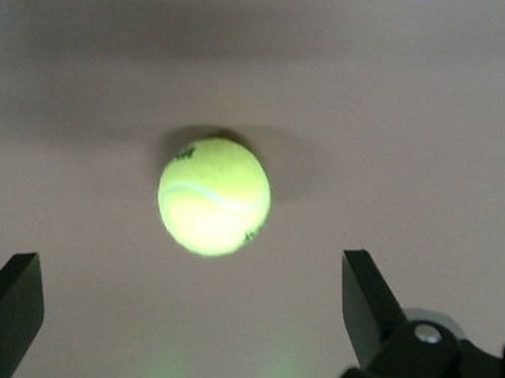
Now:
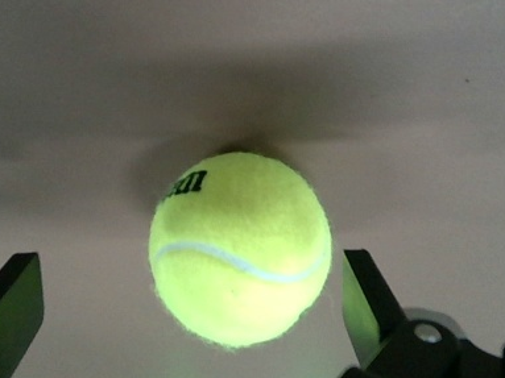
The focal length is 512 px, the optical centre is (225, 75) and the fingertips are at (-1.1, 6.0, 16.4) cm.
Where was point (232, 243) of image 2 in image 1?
[207, 185]
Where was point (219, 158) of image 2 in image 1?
[203, 140]
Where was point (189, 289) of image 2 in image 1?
[181, 211]
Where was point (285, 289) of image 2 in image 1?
[237, 216]
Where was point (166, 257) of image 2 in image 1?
[169, 193]
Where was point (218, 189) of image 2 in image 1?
[201, 156]
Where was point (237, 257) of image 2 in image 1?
[209, 193]
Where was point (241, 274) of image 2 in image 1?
[211, 203]
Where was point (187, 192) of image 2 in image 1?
[183, 157]
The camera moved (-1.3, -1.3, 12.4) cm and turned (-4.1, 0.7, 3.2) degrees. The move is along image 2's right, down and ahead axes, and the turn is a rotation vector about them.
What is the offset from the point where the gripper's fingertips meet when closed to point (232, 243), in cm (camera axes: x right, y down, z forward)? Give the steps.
Match in image 1: (207, 185)
Lens distortion: small
With the camera's turn undone = (207, 185) rotated by (4.1, -0.7, -3.2) degrees = (206, 148)
Parallax in y = 148 - 243 = -95 px
Pixels from centre = 148 - 75 = 73 px
Depth = (focal length * move down - pixels from centre * move ahead) / parallax = (512 * (-1.3) - 73 * 12.4) / (-95) = (-665.6 - 905.2) / (-95) = -1570.8 / (-95) = 16.5 cm
Right of the camera = (x - centre x) * depth / focal length = (232 - 225) * 16.5 / 512 = 0.2 cm
Down from the camera = (y - centre y) * depth / focal length = (243 - 75) * 16.5 / 512 = 5.4 cm
From the fingertips = (right, down, depth) - fingertips = (0.2, 5.4, 16.5) - (-1.1, 6.0, 16.4) = (1.3, -0.6, 0.1) cm
Between the fingers? yes
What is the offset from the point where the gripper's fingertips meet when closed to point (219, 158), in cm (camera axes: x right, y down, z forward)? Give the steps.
Match in image 1: (203, 140)
Lens distortion: small
With the camera's turn undone = (203, 140) rotated by (4.1, -0.7, -3.2) degrees = (200, 104)
Parallax in y = 104 - 158 = -54 px
Pixels from centre = 104 - 75 = 29 px
Depth = (focal length * move down - pixels from centre * move ahead) / parallax = (512 * (-1.3) - 29 * 12.4) / (-54) = (-665.6 - 359.6) / (-54) = -1025.2 / (-54) = 19.0 cm
Right of the camera = (x - centre x) * depth / focal length = (219 - 225) * 19.0 / 512 = -0.2 cm
Down from the camera = (y - centre y) * depth / focal length = (158 - 75) * 19.0 / 512 = 3.1 cm
From the fingertips = (right, down, depth) - fingertips = (-0.2, 3.1, 19.0) - (-1.1, 6.0, 16.4) = (0.9, -2.9, 2.6) cm
Between the fingers? no
